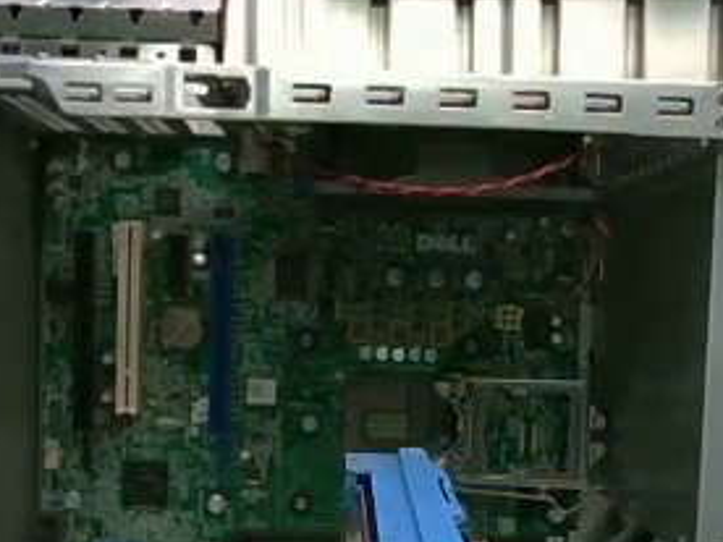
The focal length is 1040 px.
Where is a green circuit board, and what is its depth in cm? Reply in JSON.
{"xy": [247, 328], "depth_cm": 47.4}
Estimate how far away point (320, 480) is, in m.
0.480
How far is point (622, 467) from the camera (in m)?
0.426
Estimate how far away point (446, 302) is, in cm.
47.3
